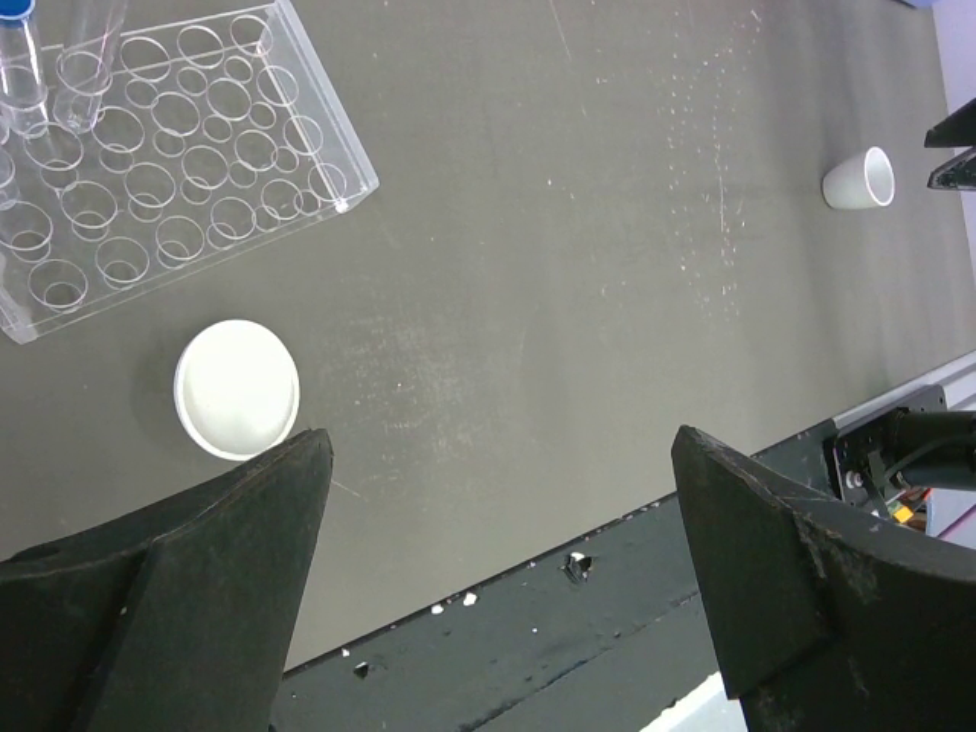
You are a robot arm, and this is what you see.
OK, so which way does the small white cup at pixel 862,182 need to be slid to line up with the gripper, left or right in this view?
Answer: left
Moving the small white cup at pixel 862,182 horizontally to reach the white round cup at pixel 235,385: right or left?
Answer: left
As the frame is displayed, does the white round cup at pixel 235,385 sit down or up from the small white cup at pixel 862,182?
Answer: down
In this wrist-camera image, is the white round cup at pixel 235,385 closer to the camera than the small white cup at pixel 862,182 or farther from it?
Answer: closer
